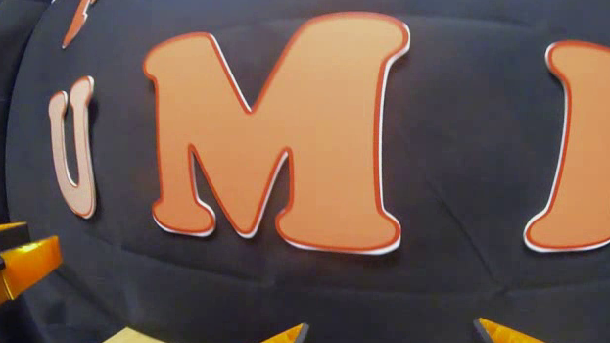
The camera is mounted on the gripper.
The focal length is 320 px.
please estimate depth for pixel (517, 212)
Approximately 29.5 centimeters.
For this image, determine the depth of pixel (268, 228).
Approximately 38.5 centimeters.
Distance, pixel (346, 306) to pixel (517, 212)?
Approximately 26.7 centimeters.
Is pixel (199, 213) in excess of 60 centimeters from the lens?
Nope.
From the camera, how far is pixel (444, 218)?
Approximately 32.3 centimeters.
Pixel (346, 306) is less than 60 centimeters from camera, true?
Yep.
